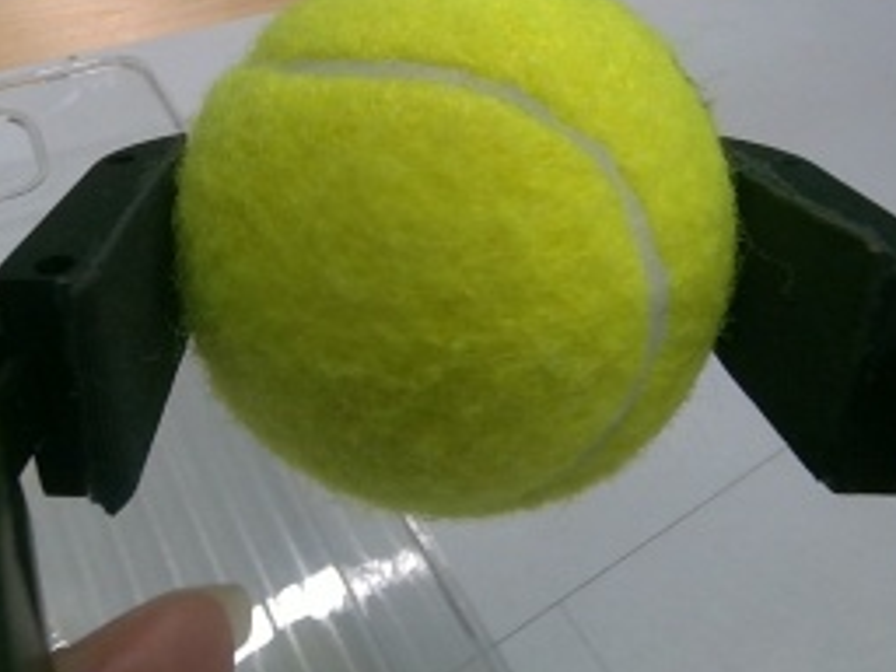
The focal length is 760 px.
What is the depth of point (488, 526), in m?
0.222
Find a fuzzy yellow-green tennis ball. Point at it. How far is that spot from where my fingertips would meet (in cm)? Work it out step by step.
Where the fingertips would meet: pixel (428, 222), depth: about 10.8 cm
Fuzzy yellow-green tennis ball: pixel (460, 204), depth: about 7.7 cm
Ahead = object depth - fingertip depth = 7.7 - 10.8 = -3.1 cm
Right of the fingertips: about 0.2 cm
Down from the fingertips: about 0.0 cm
Straight-line distance = sqrt(ahead^2 + right^2 + down^2) = sqrt((-3.1)^2 + 0.2^2 + 0.0^2) = 3.1 cm
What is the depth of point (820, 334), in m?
0.086
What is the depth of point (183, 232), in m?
0.095
